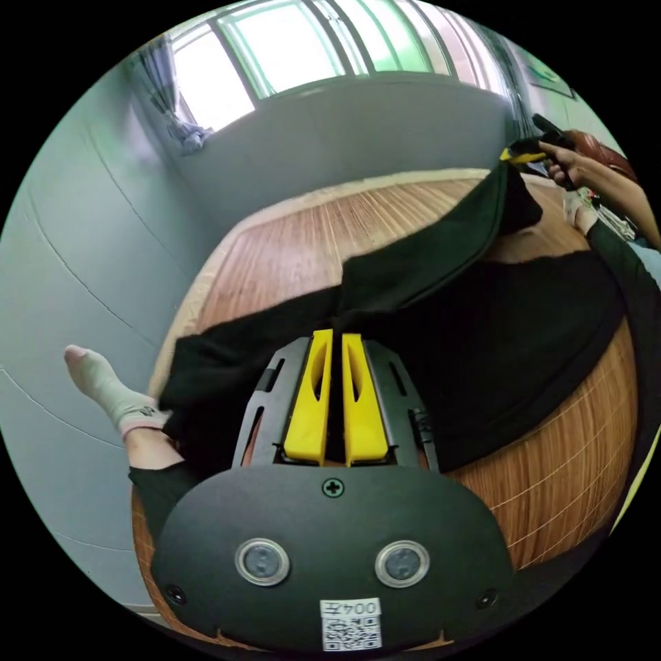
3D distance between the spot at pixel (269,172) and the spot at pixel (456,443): 1905 mm.
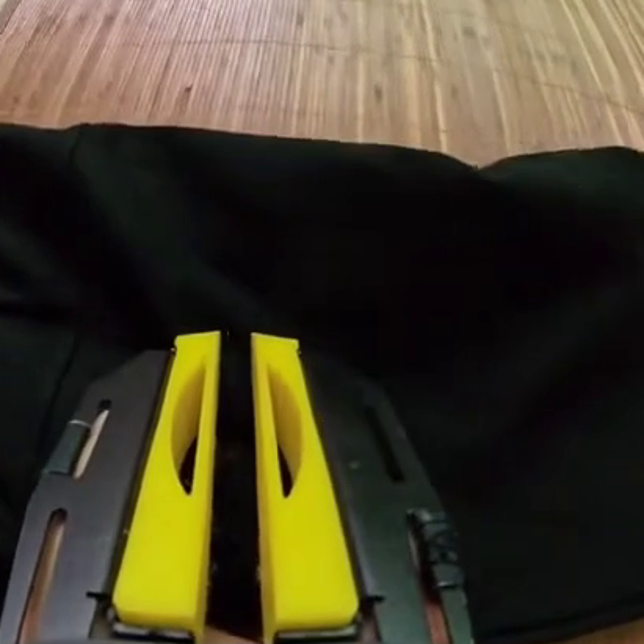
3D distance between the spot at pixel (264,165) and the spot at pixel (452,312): 115 mm.
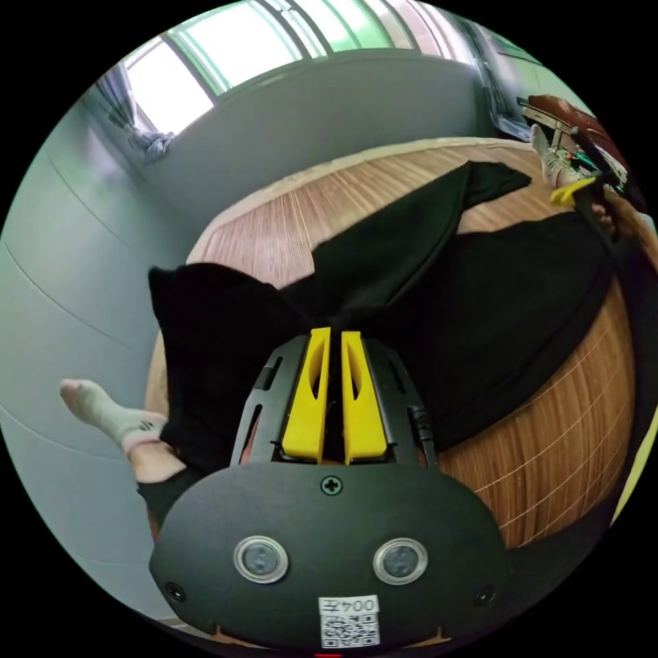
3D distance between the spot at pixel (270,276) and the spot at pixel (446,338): 354 mm.
